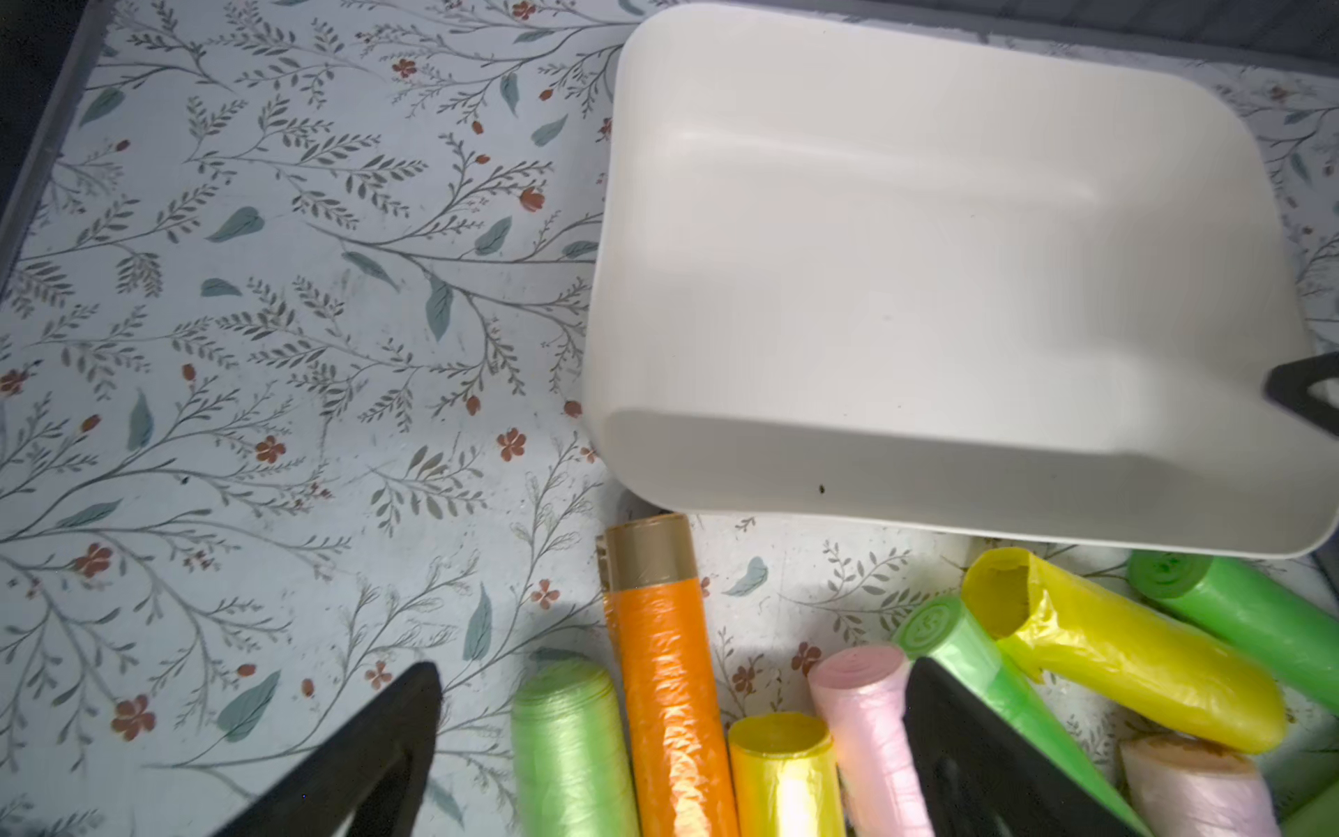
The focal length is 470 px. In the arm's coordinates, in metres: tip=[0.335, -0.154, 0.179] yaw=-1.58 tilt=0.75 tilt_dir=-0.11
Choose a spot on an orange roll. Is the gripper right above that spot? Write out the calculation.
Orange roll: pixel (667, 653)
Spot straight below the gripper: (642, 615)
Offset right in the image ≈ 0.011 m
Offset up in the image ≈ -0.016 m
Image right, in the arm's axes = (cos(yaw), sin(yaw)) = (cos(-1.58), sin(-1.58)) = (-0.009, -1.000)
Image up, in the arm's axes = (-sin(yaw), cos(yaw)) = (1.000, -0.009)
Move = offset right * image right + offset up * image up = 0.011 * (-0.009, -1.000) + (-0.016) * (1.000, -0.009) = (-0.016, -0.011) m
New position = tip + move = (0.335, -0.154) + (-0.016, -0.011) = (0.319, -0.165) m
Length of the move = sqrt((-0.016)^2 + (-0.011)^2) = 0.019 m
Lined up (within 0.02 m)? 0.019 < 0.02, so yes
